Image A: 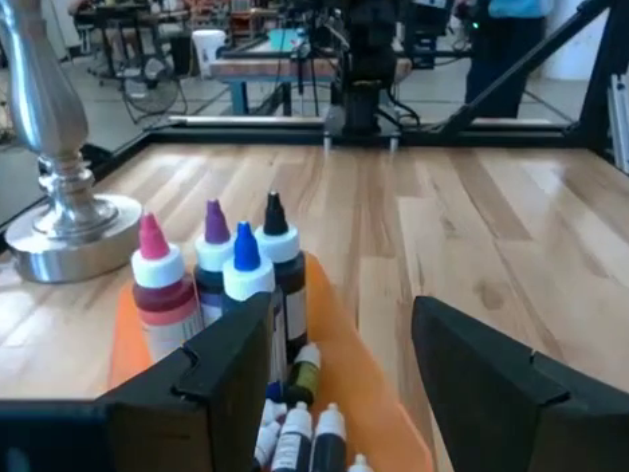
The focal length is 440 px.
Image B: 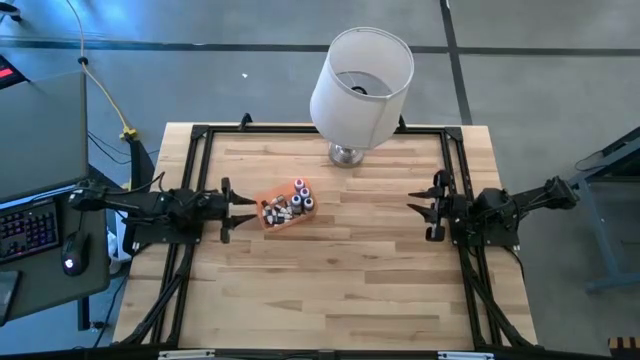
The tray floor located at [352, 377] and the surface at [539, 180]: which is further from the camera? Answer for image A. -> the surface at [539, 180]
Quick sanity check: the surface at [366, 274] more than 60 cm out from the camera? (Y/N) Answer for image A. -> N
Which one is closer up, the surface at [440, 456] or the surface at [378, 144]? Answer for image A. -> the surface at [440, 456]
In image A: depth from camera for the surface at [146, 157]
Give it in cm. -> 72.2 cm
